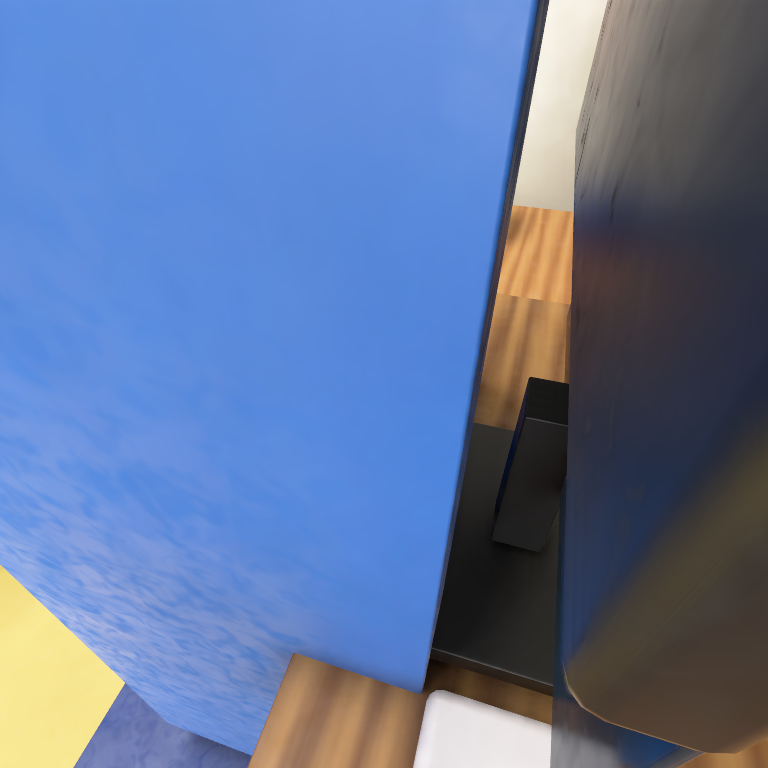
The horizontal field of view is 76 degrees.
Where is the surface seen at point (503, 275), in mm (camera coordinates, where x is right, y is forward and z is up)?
(312, 1283, 283)

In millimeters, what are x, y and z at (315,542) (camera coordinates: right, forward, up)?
(-41, 296, -96)

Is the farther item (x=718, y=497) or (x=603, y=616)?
(x=603, y=616)

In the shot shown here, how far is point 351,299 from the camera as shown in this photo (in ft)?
0.561

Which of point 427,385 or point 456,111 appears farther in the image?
point 427,385

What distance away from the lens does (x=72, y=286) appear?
0.684 feet

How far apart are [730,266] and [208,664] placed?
0.652m

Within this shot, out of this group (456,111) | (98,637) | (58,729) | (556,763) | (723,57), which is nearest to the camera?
(723,57)

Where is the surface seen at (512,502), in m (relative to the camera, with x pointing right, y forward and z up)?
(0.117, 0.448, -0.108)

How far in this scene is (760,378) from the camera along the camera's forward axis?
2.40 inches

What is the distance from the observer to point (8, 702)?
46.12 inches

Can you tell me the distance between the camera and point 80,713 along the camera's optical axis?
45.47 inches

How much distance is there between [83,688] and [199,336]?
1407mm

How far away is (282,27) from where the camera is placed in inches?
4.83

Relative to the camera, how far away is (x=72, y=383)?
0.258m

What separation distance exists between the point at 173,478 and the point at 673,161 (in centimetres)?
28.6

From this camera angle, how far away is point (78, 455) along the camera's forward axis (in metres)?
0.312

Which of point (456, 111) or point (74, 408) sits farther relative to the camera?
point (74, 408)

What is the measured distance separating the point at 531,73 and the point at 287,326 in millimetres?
114

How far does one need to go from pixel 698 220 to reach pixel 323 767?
0.454 meters

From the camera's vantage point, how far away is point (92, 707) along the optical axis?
116.4cm

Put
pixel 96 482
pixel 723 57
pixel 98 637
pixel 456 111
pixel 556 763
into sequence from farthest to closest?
1. pixel 98 637
2. pixel 96 482
3. pixel 556 763
4. pixel 456 111
5. pixel 723 57

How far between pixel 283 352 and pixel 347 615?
240 millimetres
